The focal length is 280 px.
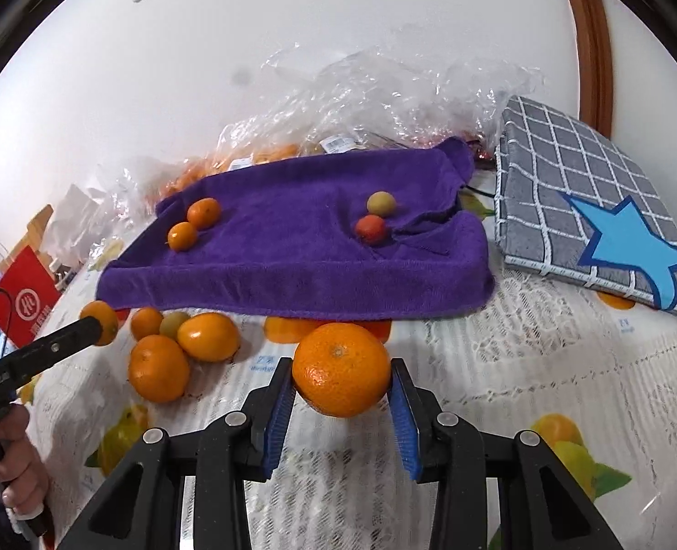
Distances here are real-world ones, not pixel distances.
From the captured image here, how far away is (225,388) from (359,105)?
1.253 feet

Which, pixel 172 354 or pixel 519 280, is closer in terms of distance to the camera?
pixel 172 354

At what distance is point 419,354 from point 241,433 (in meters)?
0.106

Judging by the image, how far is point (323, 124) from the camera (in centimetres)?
37.6

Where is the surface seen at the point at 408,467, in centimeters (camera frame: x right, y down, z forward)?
(2.1, 5.7, 6.8)

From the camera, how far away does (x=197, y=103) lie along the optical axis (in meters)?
0.426

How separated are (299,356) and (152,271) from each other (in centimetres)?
17.1

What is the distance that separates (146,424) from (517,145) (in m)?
0.403

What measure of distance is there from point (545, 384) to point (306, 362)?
0.412 ft

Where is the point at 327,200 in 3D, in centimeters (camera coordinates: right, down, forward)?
(-1.1, -7.8, 28.7)

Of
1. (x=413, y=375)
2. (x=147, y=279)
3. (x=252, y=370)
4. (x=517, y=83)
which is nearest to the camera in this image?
(x=413, y=375)

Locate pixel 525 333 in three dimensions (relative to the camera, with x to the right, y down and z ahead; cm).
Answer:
(11.1, 3.3, 13.8)

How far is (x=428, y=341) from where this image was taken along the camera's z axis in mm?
151

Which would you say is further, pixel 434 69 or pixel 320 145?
pixel 320 145

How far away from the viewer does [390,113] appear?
13.33 inches

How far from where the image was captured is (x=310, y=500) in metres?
0.095

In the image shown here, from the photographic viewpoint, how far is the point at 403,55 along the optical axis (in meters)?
0.237

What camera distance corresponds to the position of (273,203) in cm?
31.3

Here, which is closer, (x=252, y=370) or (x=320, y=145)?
(x=252, y=370)

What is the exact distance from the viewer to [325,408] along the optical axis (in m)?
0.099

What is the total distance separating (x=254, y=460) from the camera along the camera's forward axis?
0.062 metres

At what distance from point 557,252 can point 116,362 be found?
35.3 centimetres

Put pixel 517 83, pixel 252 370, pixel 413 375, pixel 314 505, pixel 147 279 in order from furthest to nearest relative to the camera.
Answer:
pixel 517 83, pixel 147 279, pixel 252 370, pixel 413 375, pixel 314 505
